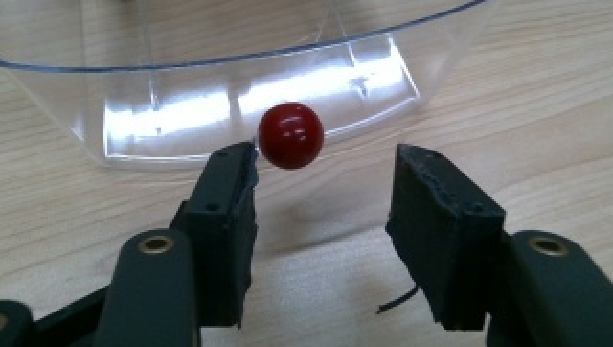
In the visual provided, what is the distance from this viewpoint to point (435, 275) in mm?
81

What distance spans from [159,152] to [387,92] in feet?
0.291

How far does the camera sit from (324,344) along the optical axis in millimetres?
114

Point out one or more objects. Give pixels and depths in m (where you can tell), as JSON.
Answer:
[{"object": "clear drawer", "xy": [167, 85]}, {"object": "red knob", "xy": [290, 133], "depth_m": 0.100}]

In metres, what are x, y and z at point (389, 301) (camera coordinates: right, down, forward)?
(0.024, 0.037, 0.120)

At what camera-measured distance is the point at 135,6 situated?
188mm

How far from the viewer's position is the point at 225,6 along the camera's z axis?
0.621 ft

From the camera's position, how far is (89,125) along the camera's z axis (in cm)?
14.3

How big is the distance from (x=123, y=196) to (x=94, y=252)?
20 mm

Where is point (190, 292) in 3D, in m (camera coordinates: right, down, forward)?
(-0.017, 0.017, 0.059)

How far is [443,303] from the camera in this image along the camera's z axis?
0.256ft

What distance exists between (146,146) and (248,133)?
0.120ft

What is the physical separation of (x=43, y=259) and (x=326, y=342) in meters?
0.089

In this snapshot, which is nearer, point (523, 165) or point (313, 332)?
point (313, 332)

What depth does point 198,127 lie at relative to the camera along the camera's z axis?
14.9cm

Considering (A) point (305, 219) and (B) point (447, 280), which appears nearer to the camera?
(B) point (447, 280)

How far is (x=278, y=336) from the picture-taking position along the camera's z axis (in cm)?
11.4
